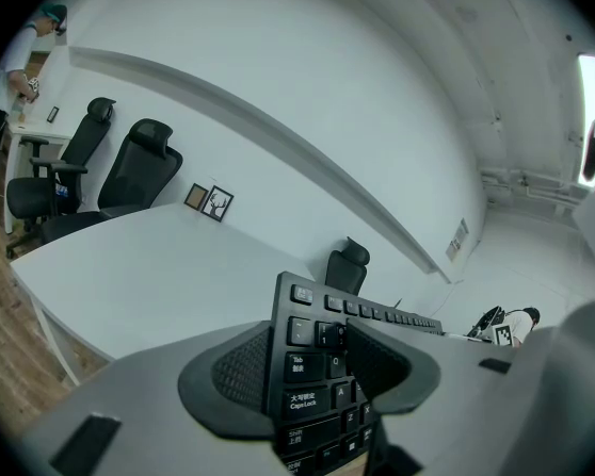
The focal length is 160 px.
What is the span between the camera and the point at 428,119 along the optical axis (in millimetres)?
739

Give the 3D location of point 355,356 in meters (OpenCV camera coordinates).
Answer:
(0.034, 0.071, 0.078)

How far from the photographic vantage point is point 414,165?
0.83 meters

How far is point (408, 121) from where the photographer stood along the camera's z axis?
2.353 ft

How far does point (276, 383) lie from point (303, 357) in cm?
2.2

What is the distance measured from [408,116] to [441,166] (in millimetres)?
518

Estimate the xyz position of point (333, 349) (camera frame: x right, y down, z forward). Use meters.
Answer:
(0.022, 0.073, 0.089)

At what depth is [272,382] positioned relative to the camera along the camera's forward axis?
0.07 m

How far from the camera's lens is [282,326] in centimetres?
8.5

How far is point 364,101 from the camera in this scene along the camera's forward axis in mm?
661

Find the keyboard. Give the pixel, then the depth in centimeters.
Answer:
(314, 372), 7.7 centimeters

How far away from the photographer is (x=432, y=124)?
29.83 inches

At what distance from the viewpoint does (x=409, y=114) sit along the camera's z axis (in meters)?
0.70
